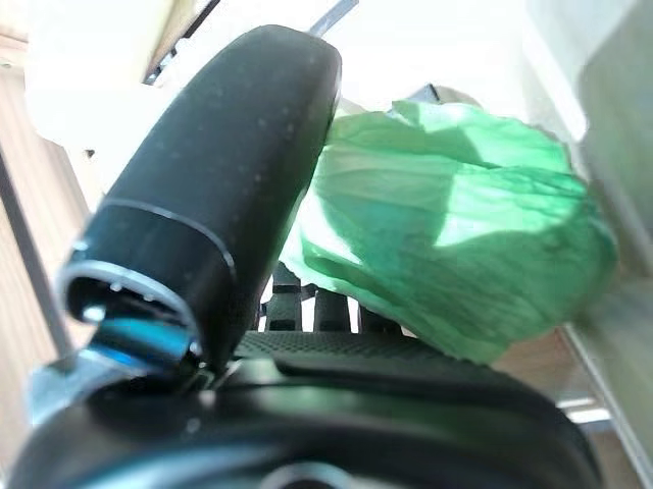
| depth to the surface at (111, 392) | 4.6cm |
